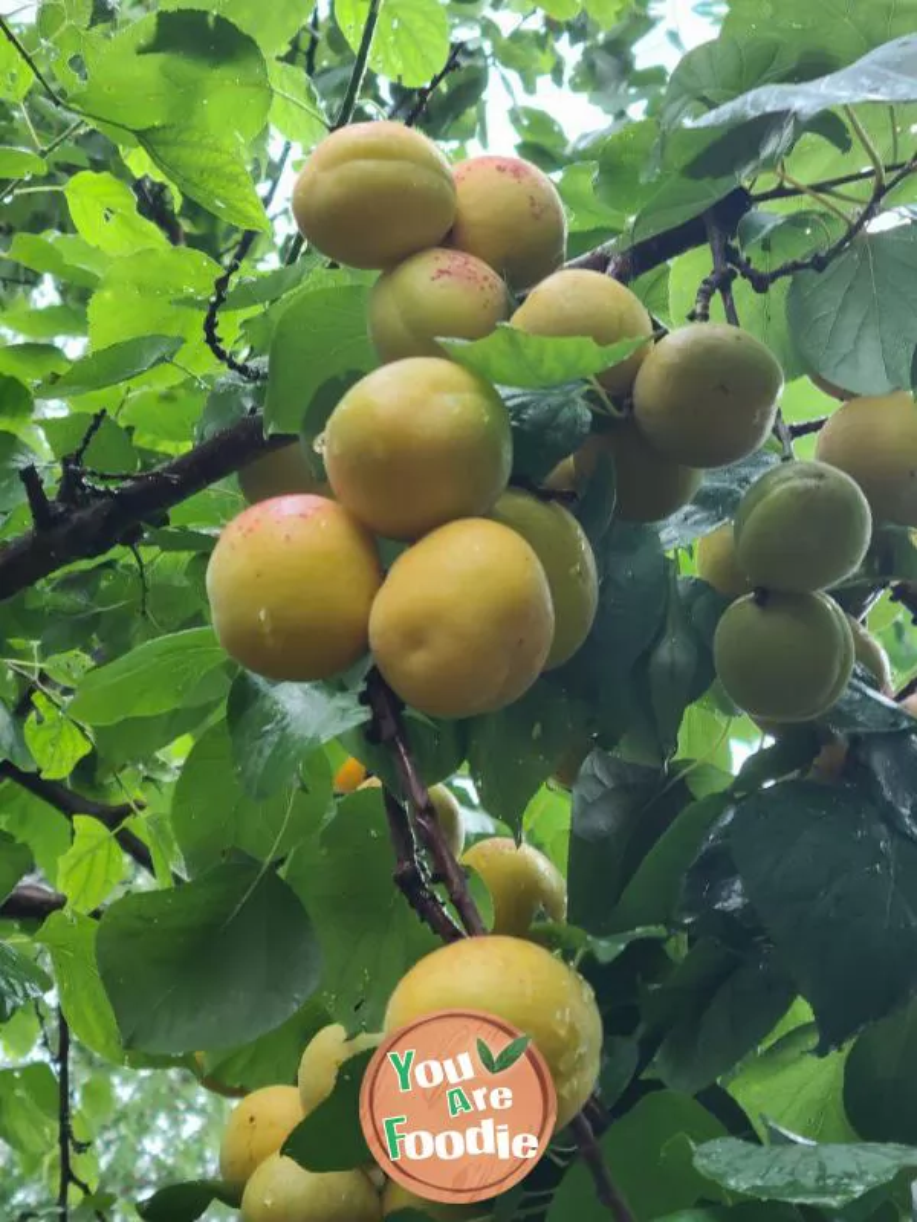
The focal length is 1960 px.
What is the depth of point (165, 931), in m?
0.574
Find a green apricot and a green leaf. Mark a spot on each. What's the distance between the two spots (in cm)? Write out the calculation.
Green apricot: pixel (784, 654), depth ≈ 58.1 cm
Green leaf: pixel (207, 960), depth ≈ 57.2 cm
Gap in the image plane ≈ 19.2 cm
Depth gap = 58.1 − 57.2 = 0.9 cm
Distance = √(gap in the image plane² + depth gap²) = √(19.2² + 0.9²) = 19.2 cm
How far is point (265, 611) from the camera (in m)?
0.483
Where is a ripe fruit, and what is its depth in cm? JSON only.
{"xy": [515, 1002], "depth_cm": 44.6}
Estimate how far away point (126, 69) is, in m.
0.652
